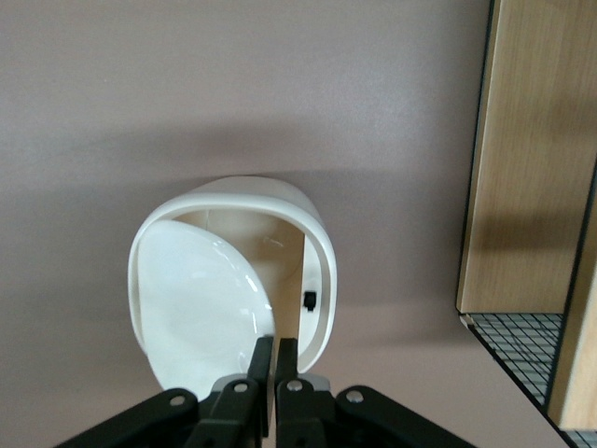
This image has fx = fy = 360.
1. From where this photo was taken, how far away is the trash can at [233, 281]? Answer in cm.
About 17.5 centimetres.
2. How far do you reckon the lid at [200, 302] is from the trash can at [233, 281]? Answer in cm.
About 2.6 centimetres.
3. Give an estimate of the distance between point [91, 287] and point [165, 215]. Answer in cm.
About 22.2 centimetres.
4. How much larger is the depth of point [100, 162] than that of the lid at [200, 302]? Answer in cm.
About 15.3 centimetres.
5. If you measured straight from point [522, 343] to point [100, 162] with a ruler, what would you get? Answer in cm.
About 42.3 centimetres.
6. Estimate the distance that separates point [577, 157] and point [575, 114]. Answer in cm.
About 3.8 centimetres.
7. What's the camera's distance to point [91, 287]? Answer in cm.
About 37.2 centimetres.
